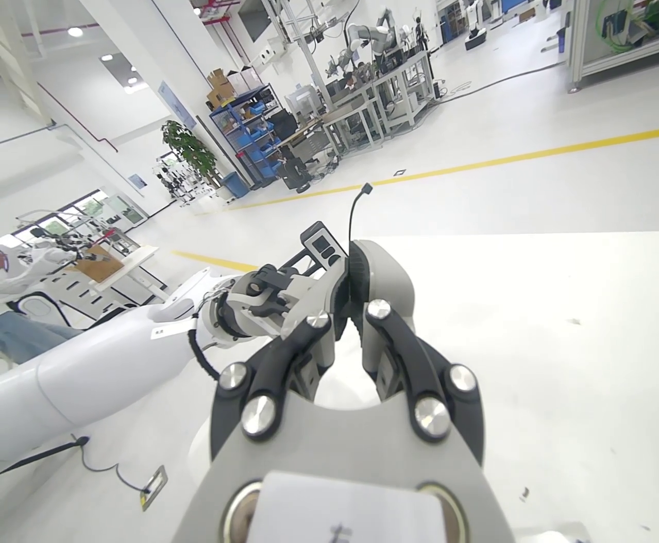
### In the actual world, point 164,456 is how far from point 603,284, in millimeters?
The actual distance between point 164,456 and point 603,284 is close to 2043 mm.

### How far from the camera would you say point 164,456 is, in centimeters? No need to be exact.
Point 164,456 lies at roughly 148 cm from the camera.

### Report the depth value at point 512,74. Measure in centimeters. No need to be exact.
From where the picture was taken, point 512,74 is about 283 cm away.

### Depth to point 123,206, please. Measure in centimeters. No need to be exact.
Point 123,206 sits 593 cm from the camera.

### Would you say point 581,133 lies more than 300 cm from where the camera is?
no

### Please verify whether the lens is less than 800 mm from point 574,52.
no

